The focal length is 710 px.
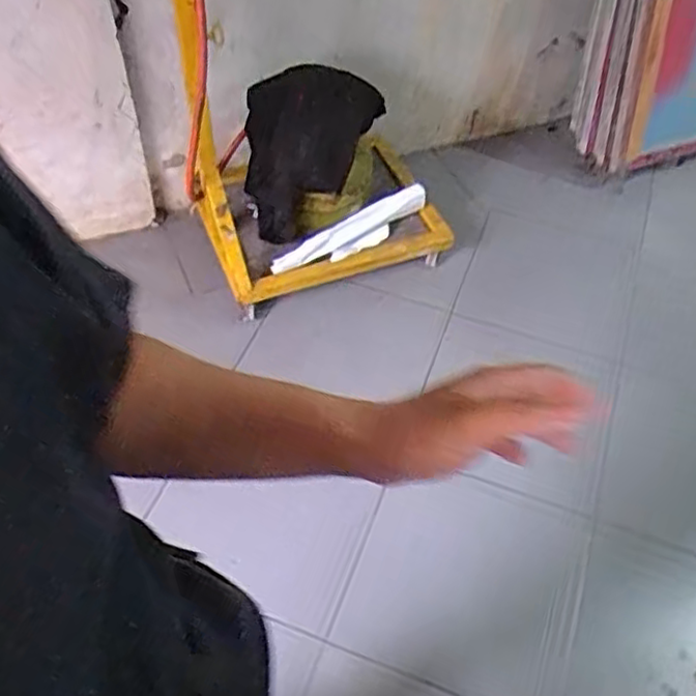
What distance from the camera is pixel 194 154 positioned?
4.925 ft

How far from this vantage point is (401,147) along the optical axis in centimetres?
205.5

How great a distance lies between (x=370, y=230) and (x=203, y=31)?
0.583 meters

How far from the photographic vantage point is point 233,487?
1.509m

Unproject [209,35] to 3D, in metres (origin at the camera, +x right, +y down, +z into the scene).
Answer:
(-0.258, -0.583, 1.317)

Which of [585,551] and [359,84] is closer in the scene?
[585,551]

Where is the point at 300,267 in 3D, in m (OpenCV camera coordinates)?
(-0.109, -0.185, 1.624)

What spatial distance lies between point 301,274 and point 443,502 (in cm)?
59.8

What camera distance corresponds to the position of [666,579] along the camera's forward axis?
1.364m

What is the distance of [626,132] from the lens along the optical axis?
2.042 meters

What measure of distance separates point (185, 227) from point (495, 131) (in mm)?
1044

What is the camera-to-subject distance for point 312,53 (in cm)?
172.2

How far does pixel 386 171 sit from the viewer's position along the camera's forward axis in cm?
183.8

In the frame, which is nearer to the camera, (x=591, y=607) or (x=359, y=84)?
(x=591, y=607)

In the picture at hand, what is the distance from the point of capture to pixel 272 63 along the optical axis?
167.9 cm

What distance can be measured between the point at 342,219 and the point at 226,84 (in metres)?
0.446

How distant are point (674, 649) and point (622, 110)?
1438mm

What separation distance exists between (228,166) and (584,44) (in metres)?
1.048

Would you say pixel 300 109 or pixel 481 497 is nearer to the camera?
pixel 481 497

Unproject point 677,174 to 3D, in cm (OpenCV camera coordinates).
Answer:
(91.3, -48.0, 195.2)

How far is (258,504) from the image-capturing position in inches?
58.83
